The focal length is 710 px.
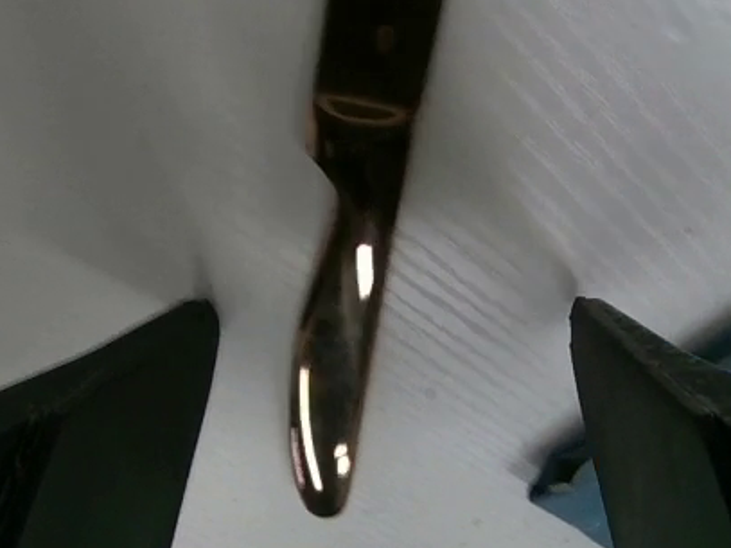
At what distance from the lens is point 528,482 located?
0.183 meters

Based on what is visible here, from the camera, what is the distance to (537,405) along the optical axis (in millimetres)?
167

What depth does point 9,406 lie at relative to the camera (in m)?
0.092

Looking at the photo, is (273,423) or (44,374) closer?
(44,374)

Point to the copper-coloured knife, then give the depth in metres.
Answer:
[369, 155], 0.132 metres

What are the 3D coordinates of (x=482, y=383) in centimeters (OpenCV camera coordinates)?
(2.7, 2.5, 16.4)

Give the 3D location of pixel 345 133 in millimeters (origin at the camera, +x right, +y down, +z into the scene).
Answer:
(-4, -26, 130)

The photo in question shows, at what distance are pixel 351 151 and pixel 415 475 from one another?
92 millimetres

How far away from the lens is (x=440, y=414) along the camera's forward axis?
17.0 centimetres

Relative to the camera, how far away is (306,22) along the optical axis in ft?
0.389

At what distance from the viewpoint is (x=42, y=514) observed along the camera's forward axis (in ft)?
0.278

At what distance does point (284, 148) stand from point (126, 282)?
0.155ft

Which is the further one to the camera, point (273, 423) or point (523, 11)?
point (273, 423)

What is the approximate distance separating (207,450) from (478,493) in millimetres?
70

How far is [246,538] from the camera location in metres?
0.199

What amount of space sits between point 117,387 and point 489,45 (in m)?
0.081

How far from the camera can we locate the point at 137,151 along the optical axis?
0.134m

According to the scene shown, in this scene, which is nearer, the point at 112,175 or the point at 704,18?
the point at 704,18
